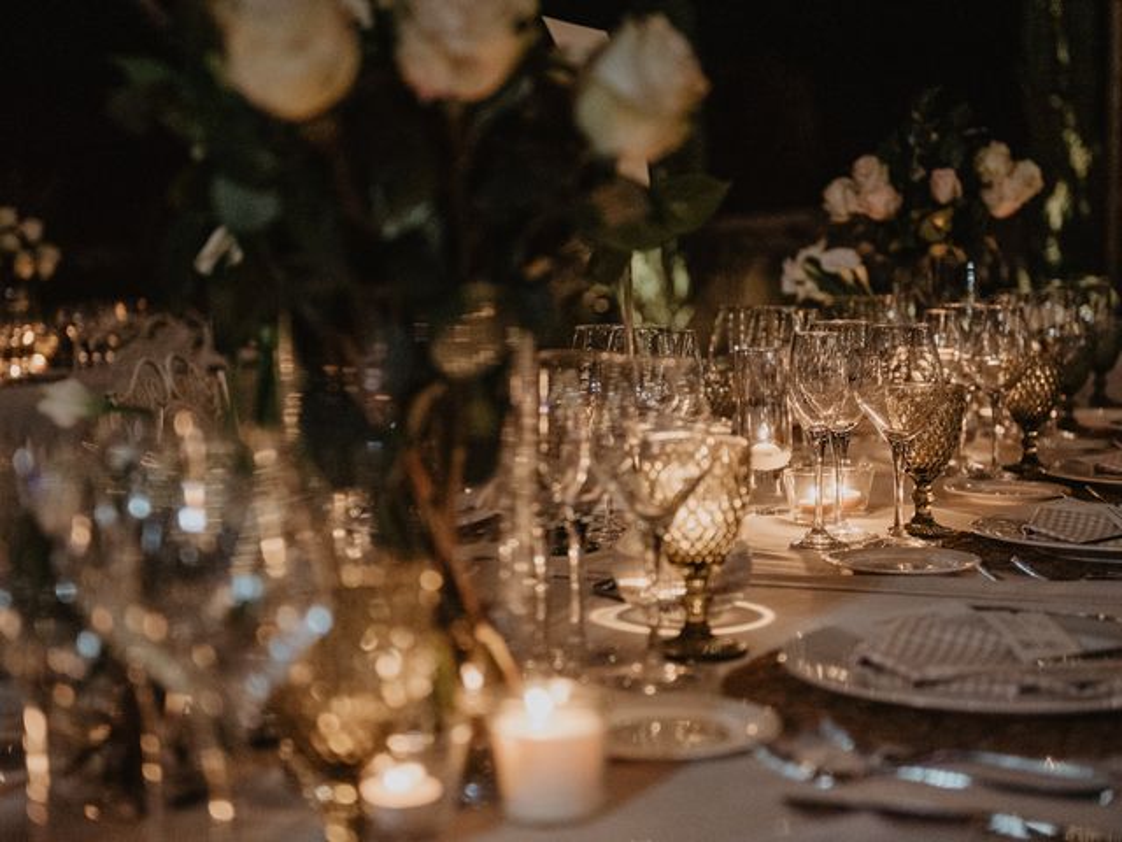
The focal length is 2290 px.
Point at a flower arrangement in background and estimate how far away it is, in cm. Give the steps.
Position in the image: (924, 206)
Endpoints: (788, 292), (1010, 153)
Size in pixels = √((1010 − 788)² + (292 − 153)²) = 262 px
True size ≈ 35.6 cm
Depth = focal length × true size / size in pixels = 2290 × 35.6 / 262 = 311.2 cm
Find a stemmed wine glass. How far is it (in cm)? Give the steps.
Position in the image: (647, 485)
Endpoints: (637, 358), (661, 688)
Size in pixels = √((661 − 637)² + (688 − 358)²) = 331 px
True size ≈ 22.0 cm
Depth = focal length × true size / size in pixels = 2290 × 22.0 / 331 = 152.2 cm
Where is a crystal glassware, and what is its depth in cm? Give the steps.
Position in the image: (709, 546)
Endpoints: (691, 660), (724, 435)
Size in pixels = √((724 − 691)² + (660 − 435)²) = 227 px
True size ≈ 15.5 cm
Depth = focal length × true size / size in pixels = 2290 × 15.5 / 227 = 156.4 cm
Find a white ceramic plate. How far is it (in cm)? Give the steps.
Position in the image: (686, 727)
Endpoints: (609, 728), (781, 725)
Size in pixels = √((781 − 609)² + (728 − 725)²) = 172 px
True size ≈ 10.5 cm
Depth = focal length × true size / size in pixels = 2290 × 10.5 / 172 = 139.8 cm
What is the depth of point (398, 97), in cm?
131.6
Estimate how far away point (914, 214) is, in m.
3.105
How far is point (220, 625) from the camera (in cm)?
124.7
